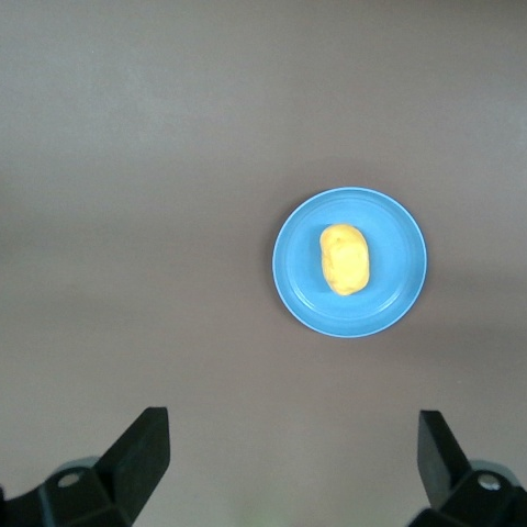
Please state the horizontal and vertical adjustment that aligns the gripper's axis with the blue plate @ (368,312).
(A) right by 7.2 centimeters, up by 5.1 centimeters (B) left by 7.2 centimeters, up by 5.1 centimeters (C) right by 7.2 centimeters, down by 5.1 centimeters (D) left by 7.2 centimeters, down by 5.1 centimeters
(C)

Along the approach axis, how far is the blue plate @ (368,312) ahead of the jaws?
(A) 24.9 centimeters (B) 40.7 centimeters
(B)

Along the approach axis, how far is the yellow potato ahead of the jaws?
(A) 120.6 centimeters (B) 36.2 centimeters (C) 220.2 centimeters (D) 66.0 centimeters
(B)

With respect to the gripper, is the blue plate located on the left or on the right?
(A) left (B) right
(B)

